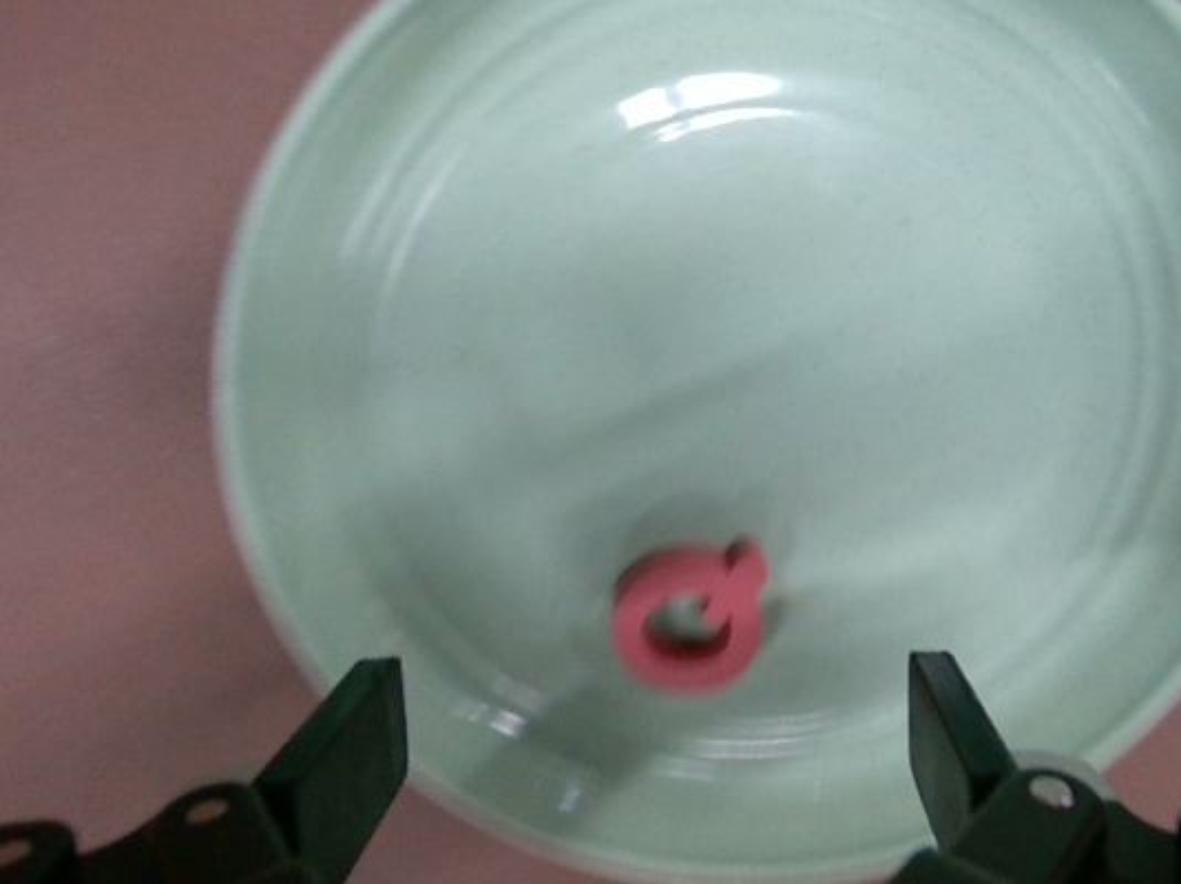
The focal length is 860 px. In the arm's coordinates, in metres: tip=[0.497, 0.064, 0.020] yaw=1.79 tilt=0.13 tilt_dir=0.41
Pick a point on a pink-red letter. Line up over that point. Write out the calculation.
Pink-red letter: at (695, 617)
Where the gripper would land: (658, 621)
Error right in the picture: about 0.008 m
Error up in the picture: about -0.002 m
Picture right, in the arm's axes = (cos(yaw), sin(yaw)) = (cos(1.79), sin(1.79)) = (-0.217, 0.976)
Picture up, in the arm's axes = (-sin(yaw), cos(yaw)) = (-0.976, -0.217)
Move = error right * picture right + error up * picture up = 0.008 * (-0.217, 0.976) + (-0.002) * (-0.976, -0.217) = (0.000, 0.008) m
Goal = tip + move = (0.497, 0.064) + (0.000, 0.008) = (0.497, 0.072) m
Length of the move = sqrt(0.000^2 + 0.008^2) = 0.008 m
Lined up to begin with (within 0.02 m)? 0.008 < 0.02, so yes
